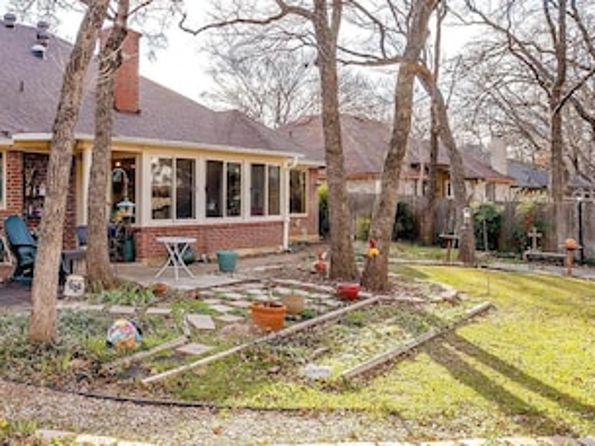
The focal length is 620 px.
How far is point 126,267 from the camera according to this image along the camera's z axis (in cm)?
1119

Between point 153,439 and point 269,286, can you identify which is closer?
point 153,439

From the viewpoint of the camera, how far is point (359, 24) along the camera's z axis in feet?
55.6

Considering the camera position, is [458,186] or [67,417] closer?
[67,417]

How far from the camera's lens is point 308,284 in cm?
1025

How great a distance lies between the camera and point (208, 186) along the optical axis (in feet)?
43.8

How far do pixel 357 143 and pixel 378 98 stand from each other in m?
2.15

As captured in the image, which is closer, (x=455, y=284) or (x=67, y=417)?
(x=67, y=417)

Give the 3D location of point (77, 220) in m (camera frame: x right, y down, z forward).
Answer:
(-4.39, -0.05, 11.77)

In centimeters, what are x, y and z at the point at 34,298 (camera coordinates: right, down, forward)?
(-254, 74, 566)

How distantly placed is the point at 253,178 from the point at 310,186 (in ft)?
15.5

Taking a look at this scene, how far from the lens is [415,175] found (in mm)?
27982

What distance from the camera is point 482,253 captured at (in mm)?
17808

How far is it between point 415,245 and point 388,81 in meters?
8.24

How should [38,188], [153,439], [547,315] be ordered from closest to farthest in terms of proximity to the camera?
[153,439] → [547,315] → [38,188]

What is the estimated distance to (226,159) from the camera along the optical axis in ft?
45.3

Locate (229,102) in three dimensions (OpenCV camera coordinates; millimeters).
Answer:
(-3517, -6157, 31288)

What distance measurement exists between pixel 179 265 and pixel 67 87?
17.9ft

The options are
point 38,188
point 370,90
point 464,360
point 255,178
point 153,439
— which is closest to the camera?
point 153,439

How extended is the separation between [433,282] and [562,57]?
33.4 feet

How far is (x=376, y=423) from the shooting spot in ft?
15.2

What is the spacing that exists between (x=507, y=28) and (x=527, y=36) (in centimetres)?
169

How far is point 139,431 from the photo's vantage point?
4.10m
